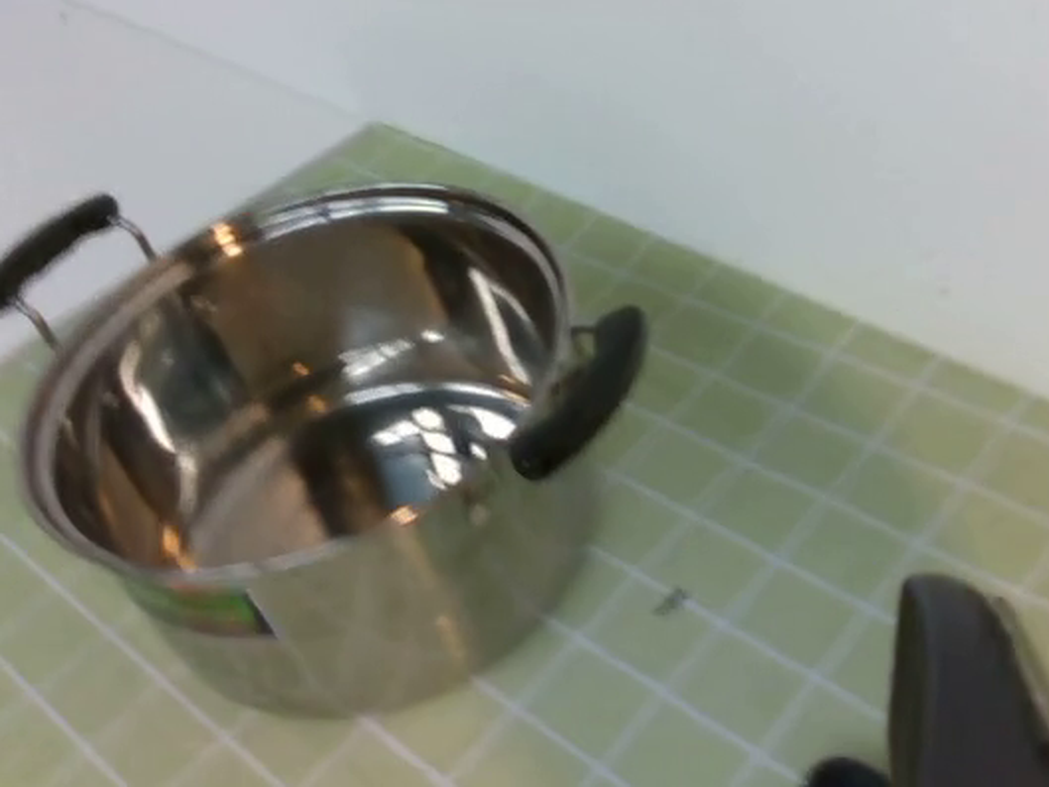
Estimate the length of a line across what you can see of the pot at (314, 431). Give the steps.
Real size ≈ 23.7 cm
Edges: (319, 197), (337, 714)
Size in the image = sqrt((337 - 319)^2 + (714 - 197)^2) = 517 px
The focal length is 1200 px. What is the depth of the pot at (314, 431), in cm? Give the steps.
Distance = focal length * real size / size in the image = 1200 * 23.7 / 517 = 55.0 cm
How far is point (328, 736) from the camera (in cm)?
51.8
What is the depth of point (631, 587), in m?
0.559
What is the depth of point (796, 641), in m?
0.529
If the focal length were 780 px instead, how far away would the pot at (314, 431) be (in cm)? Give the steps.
Distance = focal length * real size / size in the image = 780 * 23.7 / 517 = 35.8 cm
